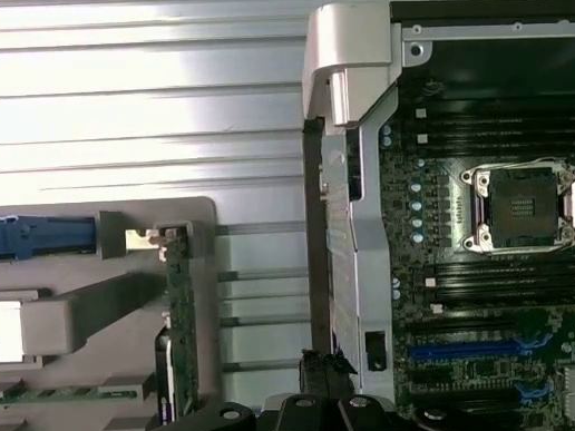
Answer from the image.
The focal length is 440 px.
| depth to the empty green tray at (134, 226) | not in frame |
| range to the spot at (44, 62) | 38.3 cm |
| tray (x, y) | (115, 285) |
